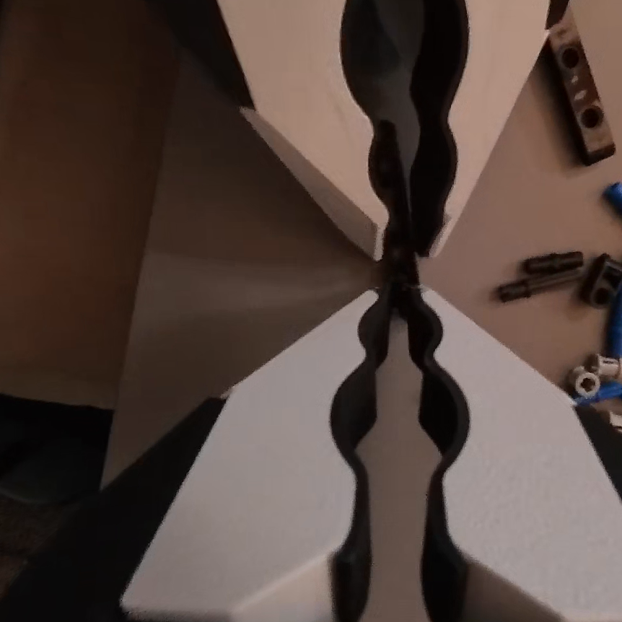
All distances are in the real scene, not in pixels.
Question: Let me check the distance from the point at (436, 317) to the point at (190, 7). No need to be exact.
Answer: Roughly 3 inches in a straight line.

Question: the depth at the beam seen at (388, 167)? No need to be exact.
Answer: The camera is 6 inches from the beam seen at (388, 167).

Question: Nearer to camera: the point at (169, 257), or the point at (565, 471)?
Answer: the point at (565, 471)

Question: Estimate, in the real 3D scene, the distance from the point at (565, 471) to the beam seen at (388, 167). No need to be exact.
Answer: Close to 4 inches.

Question: closest to cam between the point at (53, 322) and the point at (436, 317)?
Answer: The point at (436, 317), by the look of it.

Question: Depth to the point at (283, 432), please. No need to be exact.
Answer: Depth: 4 inches.

Question: Can you tell how far the point at (271, 99) is from the camera? No need to be exact.
Answer: Roughly 4 inches.

Question: What's the range from the camera to the point at (190, 7)? No need to be exact.
Answer: Close to 4 inches.

